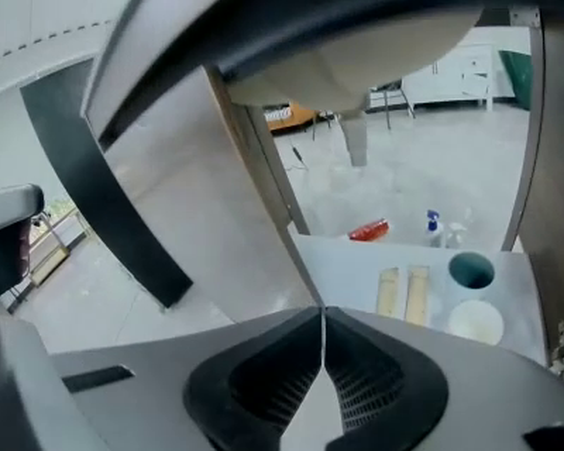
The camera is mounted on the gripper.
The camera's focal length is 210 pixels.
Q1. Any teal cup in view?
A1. yes

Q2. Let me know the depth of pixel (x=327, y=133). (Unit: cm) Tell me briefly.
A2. Looking through the camera, pixel (x=327, y=133) is about 241 centimetres away.

